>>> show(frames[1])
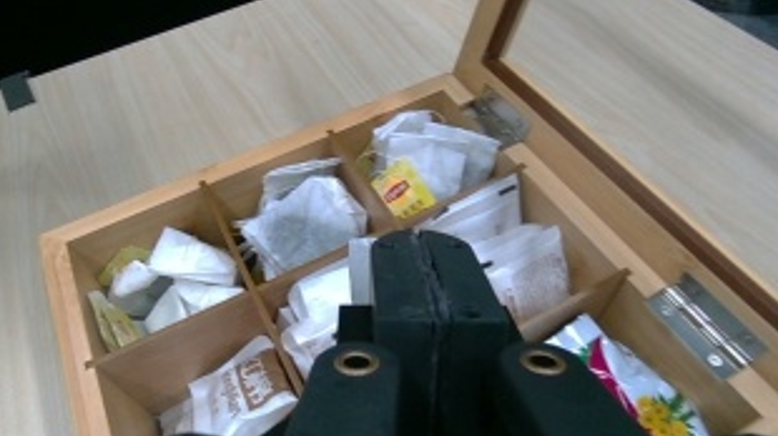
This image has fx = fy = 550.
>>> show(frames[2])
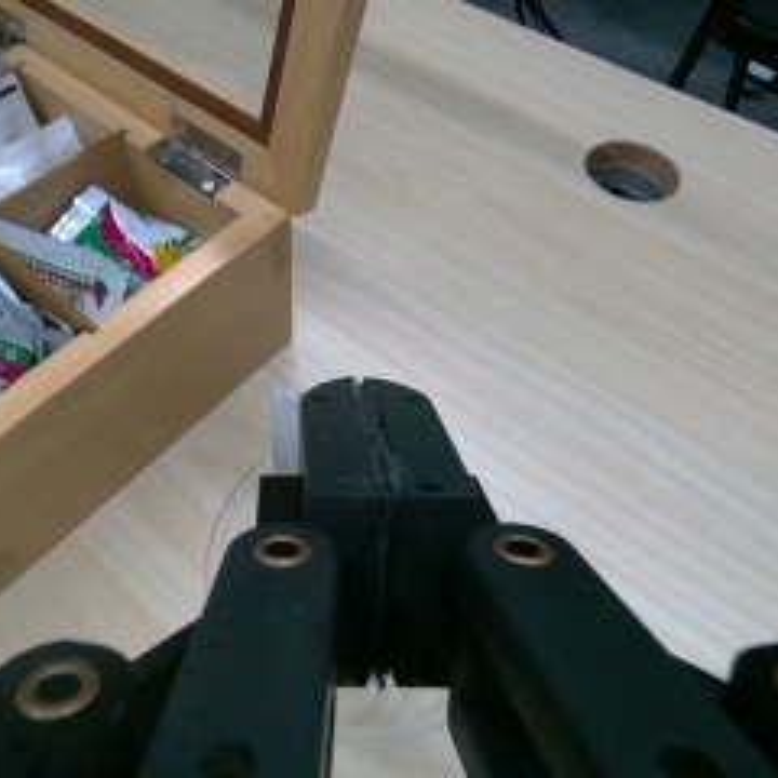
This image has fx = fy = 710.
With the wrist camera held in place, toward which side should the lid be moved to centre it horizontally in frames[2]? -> right
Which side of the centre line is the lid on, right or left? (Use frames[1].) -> right
